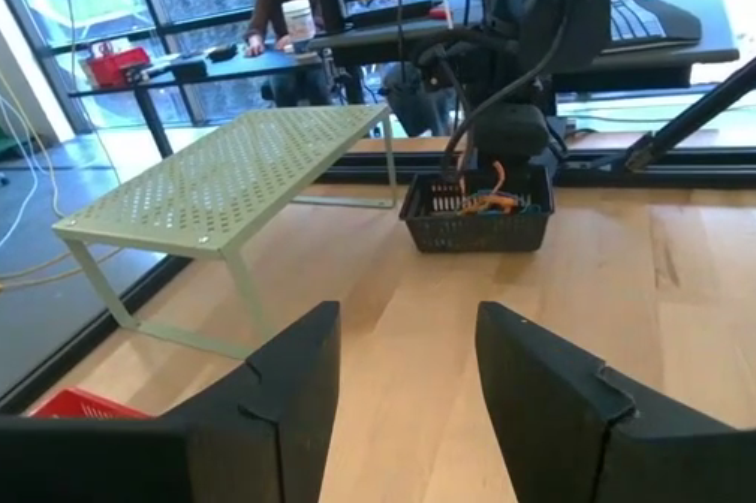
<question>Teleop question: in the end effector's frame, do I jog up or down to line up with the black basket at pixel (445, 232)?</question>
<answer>Down.</answer>
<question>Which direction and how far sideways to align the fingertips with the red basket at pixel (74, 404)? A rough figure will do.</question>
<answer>Left: 23 centimeters.</answer>
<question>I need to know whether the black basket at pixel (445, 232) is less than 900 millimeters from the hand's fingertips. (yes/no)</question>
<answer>Yes.</answer>
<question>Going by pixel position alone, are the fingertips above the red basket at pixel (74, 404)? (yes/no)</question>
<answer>Yes.</answer>
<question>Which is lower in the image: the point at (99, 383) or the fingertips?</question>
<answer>The point at (99, 383).</answer>
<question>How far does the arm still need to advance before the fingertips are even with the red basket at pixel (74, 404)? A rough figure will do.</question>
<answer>About 21 centimeters.</answer>
